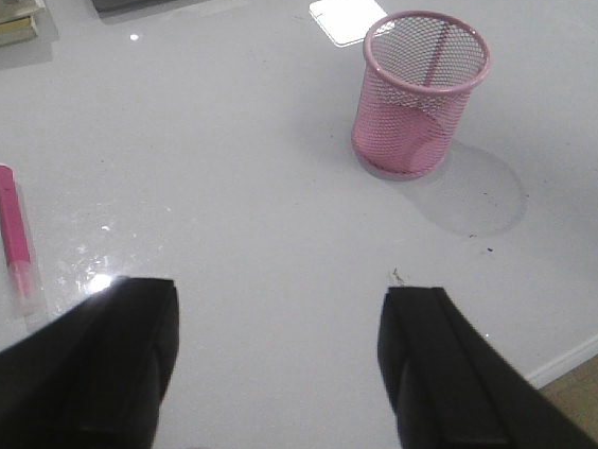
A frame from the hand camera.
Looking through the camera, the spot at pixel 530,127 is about 0.47 meters away.
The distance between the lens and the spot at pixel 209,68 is 0.49 meters.
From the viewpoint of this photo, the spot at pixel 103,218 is 0.40 meters away.
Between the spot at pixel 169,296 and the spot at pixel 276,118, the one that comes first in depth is the spot at pixel 169,296.
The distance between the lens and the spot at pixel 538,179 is 0.43 meters.
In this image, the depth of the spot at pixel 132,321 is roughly 0.10 meters.
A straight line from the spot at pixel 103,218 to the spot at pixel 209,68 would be 0.18 meters long.
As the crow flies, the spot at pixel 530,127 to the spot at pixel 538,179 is 0.06 meters.
